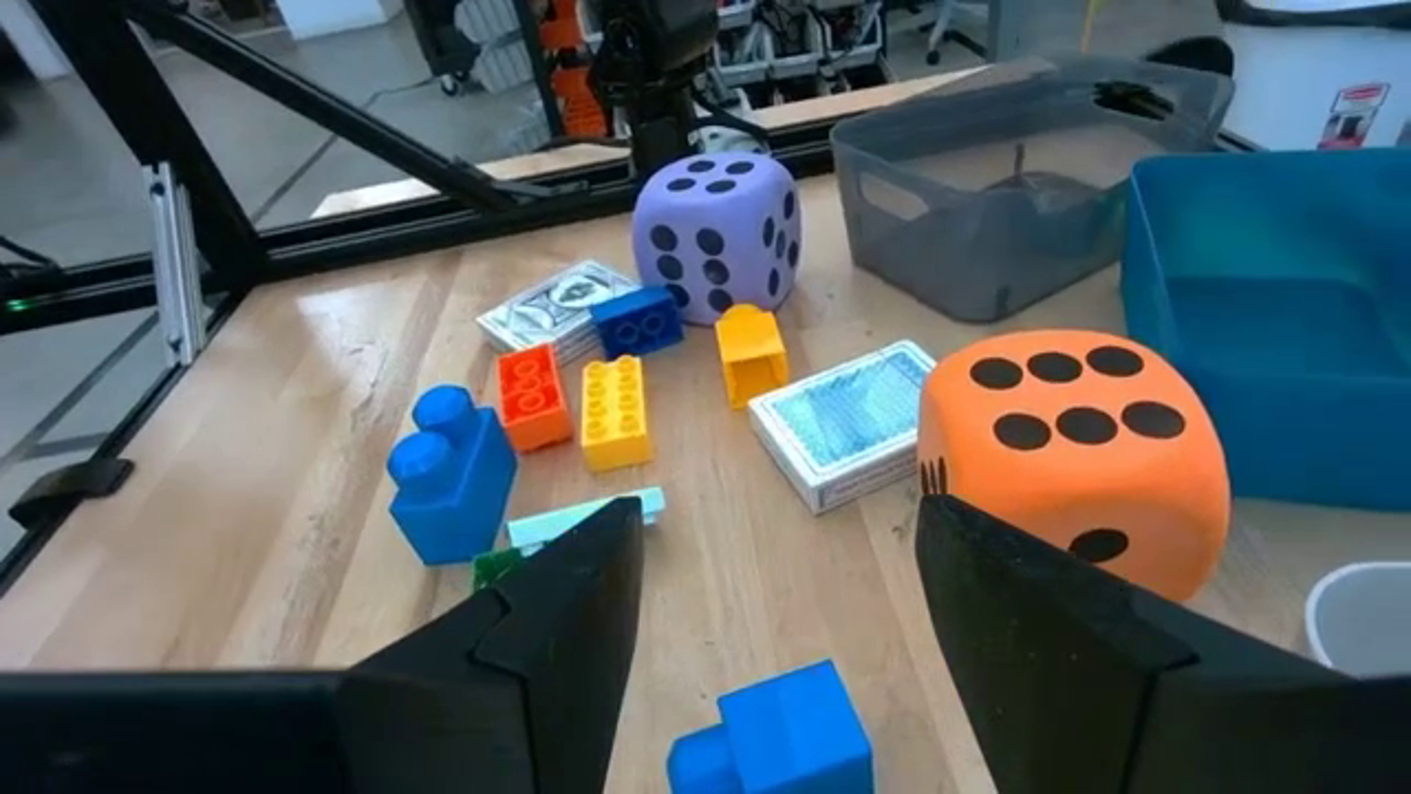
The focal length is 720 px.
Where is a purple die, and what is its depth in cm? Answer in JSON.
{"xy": [717, 232], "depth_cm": 38.6}
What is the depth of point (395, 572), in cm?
32.4
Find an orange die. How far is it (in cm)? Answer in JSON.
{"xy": [1068, 451], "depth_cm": 21.1}
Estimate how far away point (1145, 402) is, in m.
0.219
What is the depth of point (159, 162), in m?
0.520
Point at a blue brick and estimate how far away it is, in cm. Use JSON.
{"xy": [770, 724], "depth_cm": 21.2}
